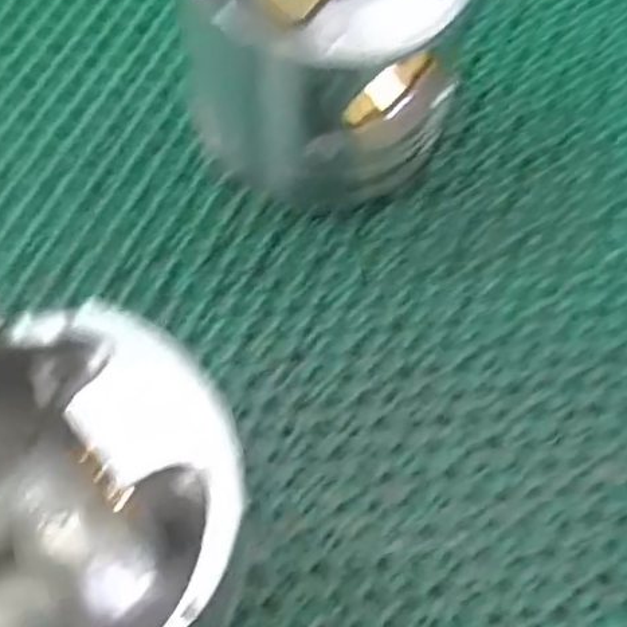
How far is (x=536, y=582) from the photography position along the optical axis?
28.6 cm

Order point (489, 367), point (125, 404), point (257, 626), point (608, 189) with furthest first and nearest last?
1. point (608, 189)
2. point (489, 367)
3. point (257, 626)
4. point (125, 404)

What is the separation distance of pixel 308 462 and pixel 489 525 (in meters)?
0.070

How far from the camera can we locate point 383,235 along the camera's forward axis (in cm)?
34.9

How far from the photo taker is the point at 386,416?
0.313 metres

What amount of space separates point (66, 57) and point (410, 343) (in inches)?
8.55

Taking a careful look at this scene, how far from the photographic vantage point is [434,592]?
0.284 metres

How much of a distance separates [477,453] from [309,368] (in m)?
0.072

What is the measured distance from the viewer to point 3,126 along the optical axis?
37.1 centimetres

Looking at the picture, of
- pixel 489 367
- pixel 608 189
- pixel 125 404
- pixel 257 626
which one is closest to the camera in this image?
pixel 125 404

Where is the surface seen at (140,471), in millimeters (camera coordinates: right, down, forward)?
(-47, 43, 216)

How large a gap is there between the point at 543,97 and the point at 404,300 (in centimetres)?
12.9

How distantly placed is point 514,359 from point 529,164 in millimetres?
97

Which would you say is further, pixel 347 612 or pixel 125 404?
pixel 347 612

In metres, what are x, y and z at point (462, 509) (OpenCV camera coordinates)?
(0.055, 0.072, 0.298)

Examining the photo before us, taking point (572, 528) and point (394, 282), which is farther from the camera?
point (394, 282)

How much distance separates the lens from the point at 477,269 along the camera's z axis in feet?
1.126

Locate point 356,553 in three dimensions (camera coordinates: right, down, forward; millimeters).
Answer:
(15, 87, 289)

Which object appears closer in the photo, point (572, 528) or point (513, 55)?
point (572, 528)

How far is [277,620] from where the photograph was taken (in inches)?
10.93

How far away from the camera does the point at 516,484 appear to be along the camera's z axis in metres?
0.302

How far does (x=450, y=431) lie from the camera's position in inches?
12.22

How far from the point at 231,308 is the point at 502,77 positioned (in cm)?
17.6
